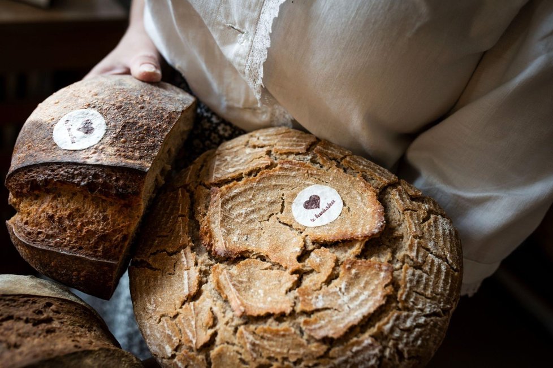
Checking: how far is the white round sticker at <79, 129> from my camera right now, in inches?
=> 19.9 in.
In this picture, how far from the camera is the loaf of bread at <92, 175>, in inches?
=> 19.3 in.
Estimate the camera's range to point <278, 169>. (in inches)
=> 20.9 in.
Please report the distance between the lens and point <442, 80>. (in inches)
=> 20.3 in.
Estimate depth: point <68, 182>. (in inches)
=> 19.3 in.
